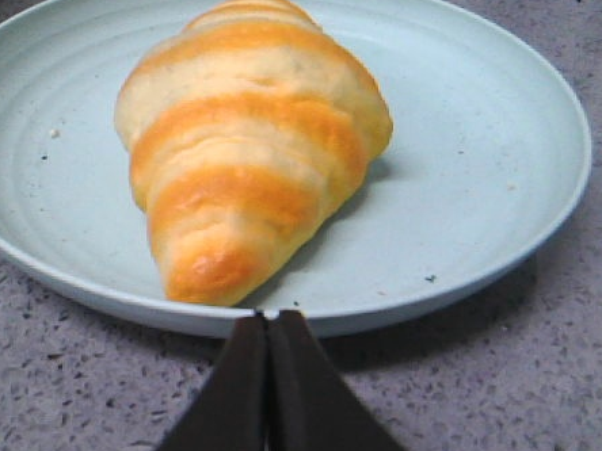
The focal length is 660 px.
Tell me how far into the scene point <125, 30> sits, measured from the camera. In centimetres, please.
27.1 centimetres.

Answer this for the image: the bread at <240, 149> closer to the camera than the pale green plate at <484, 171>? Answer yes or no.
Yes.

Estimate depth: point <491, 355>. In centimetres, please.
17.2 centimetres.

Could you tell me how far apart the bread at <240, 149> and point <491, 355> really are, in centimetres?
8.2 centimetres.

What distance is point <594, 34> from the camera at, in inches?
12.7 inches.

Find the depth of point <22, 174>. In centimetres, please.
20.7 centimetres.

